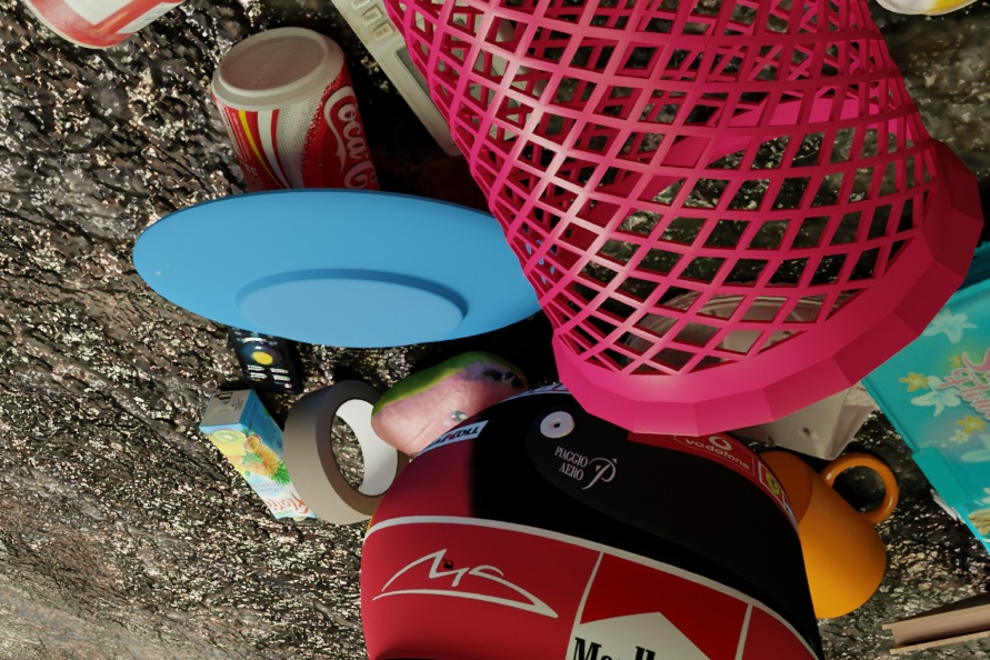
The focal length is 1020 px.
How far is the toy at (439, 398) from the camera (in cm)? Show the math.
Endpoints: (378, 437), (507, 361)
Real size ≈ 9.7 cm
Size in pixels = √((507 − 378)² + (437 − 361)²) = 150 px
Distance = focal length × real size ÷ size in pixels = 1020 × 9.7 ÷ 150 = 66.0 cm
